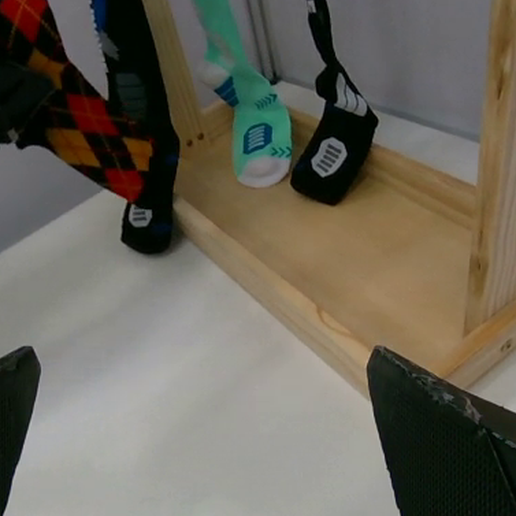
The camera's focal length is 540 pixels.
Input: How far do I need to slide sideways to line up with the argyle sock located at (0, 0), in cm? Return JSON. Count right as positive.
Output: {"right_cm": -16.3}
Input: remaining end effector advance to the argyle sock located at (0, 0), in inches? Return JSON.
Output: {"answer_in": 14.1}
